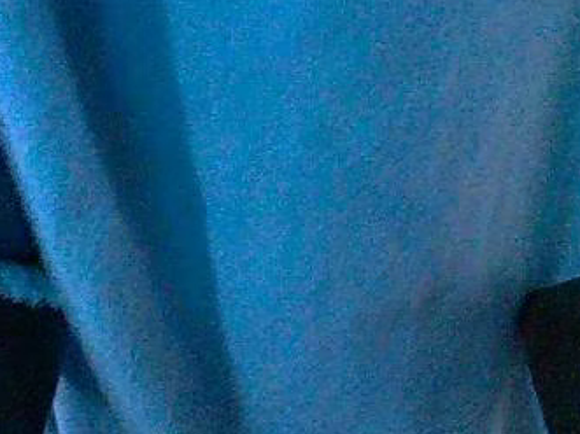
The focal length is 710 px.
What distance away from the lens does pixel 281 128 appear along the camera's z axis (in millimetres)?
73

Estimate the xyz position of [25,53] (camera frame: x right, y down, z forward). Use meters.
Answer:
(-0.026, -0.016, 0.068)

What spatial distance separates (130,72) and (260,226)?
21 millimetres

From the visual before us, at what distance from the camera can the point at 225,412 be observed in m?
0.085

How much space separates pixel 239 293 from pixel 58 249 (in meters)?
0.022

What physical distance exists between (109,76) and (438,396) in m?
0.059

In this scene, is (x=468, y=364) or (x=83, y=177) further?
(x=468, y=364)

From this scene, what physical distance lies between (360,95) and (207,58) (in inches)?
0.63

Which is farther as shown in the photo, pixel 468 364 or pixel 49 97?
pixel 468 364

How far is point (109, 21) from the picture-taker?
71mm

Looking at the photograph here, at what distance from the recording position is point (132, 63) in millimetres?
73

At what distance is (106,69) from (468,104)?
0.128 feet

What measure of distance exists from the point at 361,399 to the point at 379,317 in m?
0.012

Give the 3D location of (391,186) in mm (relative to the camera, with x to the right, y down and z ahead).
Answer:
(11, -3, 79)

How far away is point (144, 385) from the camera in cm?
8.0

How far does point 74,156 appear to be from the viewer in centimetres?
7.3

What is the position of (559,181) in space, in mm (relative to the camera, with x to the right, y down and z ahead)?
(35, -5, 97)

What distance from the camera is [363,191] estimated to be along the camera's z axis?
78mm

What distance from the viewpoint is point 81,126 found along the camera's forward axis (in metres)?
0.073

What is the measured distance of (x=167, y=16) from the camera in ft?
0.235
